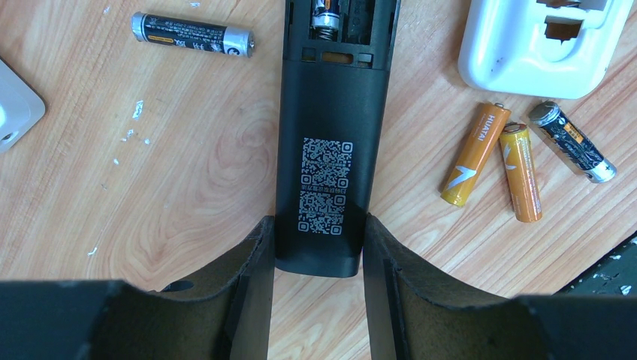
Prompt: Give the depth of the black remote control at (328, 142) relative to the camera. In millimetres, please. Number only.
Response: 119

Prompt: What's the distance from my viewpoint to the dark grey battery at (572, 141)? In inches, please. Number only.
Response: 5.0

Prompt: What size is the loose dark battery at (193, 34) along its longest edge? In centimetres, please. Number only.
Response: 4.4

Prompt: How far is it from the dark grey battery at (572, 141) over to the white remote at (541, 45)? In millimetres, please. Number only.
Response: 46

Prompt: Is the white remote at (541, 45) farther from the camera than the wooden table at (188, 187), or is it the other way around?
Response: wooden table

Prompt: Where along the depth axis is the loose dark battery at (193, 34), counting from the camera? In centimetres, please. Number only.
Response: 11.5

